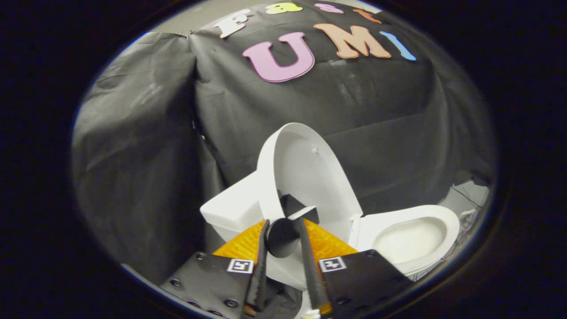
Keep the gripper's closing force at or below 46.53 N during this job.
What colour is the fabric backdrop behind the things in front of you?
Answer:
Black
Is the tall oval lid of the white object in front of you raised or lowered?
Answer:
Raised
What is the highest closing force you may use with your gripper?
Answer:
I may use a closing force of at most 46.53 N.
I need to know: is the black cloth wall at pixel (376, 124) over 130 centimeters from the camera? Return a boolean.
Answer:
false
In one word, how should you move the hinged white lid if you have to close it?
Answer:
Gently
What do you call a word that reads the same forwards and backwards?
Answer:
A palindrome
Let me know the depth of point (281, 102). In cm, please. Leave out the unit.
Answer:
57.2
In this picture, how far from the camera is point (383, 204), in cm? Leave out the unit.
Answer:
64.0
